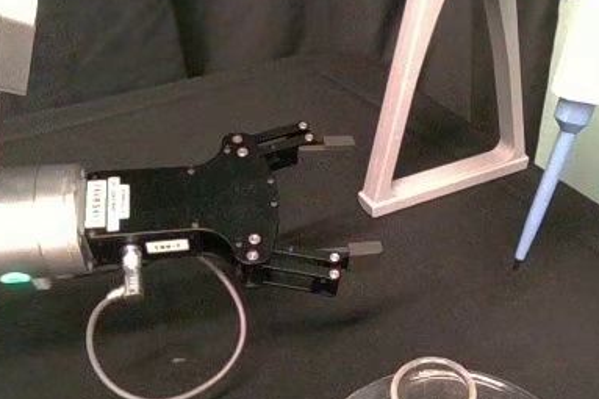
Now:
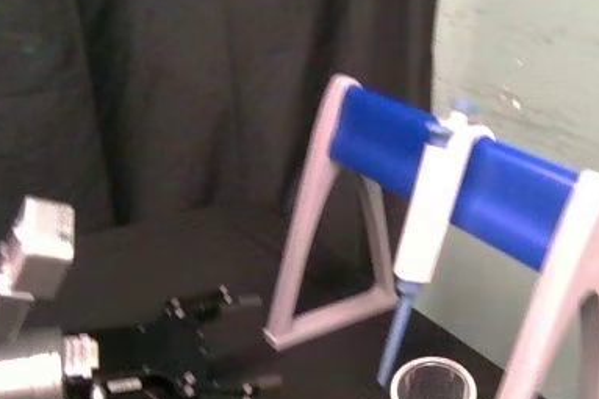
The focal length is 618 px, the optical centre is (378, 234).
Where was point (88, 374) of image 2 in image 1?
[115, 228]
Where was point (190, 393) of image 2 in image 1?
[254, 259]
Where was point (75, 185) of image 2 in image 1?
[136, 24]
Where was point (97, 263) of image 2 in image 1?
[158, 114]
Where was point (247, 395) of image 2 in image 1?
[334, 264]
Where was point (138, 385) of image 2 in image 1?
[185, 246]
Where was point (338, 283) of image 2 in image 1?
[450, 142]
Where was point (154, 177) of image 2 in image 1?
[228, 17]
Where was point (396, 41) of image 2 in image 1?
out of view
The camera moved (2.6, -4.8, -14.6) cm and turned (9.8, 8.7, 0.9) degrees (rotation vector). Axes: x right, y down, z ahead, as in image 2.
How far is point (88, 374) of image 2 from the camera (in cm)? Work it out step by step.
Match in image 1: (115, 228)
Lens distortion: small
Without the rotation = (115, 228) rotated by (-9.8, -8.7, -0.9) degrees = (-9, 344)
Shift in x = -9 − 88 = -97 px
Pixels from centre = -9 − 378 = -387 px
Depth = (focal length × move right − pixels from centre × move ahead) ÷ shift = (618 × 2.6 − (-387) × (-14.6)) ÷ (-97) = (1606.8 − 5650.2) ÷ (-97) = -4043.4 ÷ (-97) = 41.7 cm
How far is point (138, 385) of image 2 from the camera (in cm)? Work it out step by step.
Match in image 1: (185, 246)
Lens distortion: small
Without the rotation = (185, 246) rotated by (-9.8, -8.7, -0.9) degrees = (72, 362)
Shift in x = 72 − 138 = -66 px
Pixels from centre = 72 − 378 = -306 px
Depth = (focal length × move right − pixels from centre × move ahead) ÷ shift = (618 × 2.6 − (-306) × (-14.6)) ÷ (-66) = (1606.8 − 4467.6) ÷ (-66) = -2860.8 ÷ (-66) = 43.3 cm
